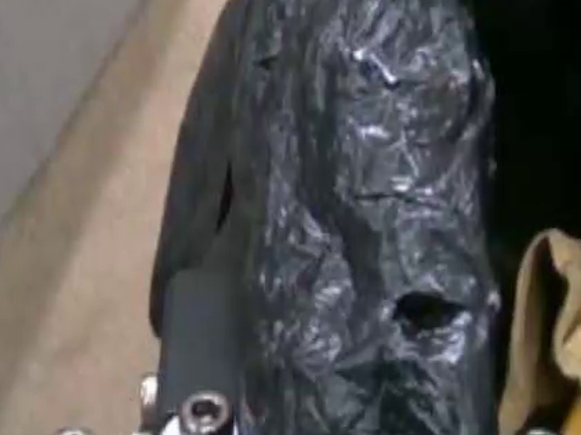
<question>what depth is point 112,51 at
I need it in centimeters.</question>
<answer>66.8 centimeters.</answer>
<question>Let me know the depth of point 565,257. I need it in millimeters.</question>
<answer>218 millimeters.</answer>
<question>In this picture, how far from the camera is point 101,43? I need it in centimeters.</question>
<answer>64.4 centimeters.</answer>
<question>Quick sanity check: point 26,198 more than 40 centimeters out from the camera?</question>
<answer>Yes.</answer>
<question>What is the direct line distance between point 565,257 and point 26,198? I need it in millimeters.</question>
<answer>502 millimeters.</answer>
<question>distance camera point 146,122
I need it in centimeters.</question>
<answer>63.5 centimeters.</answer>
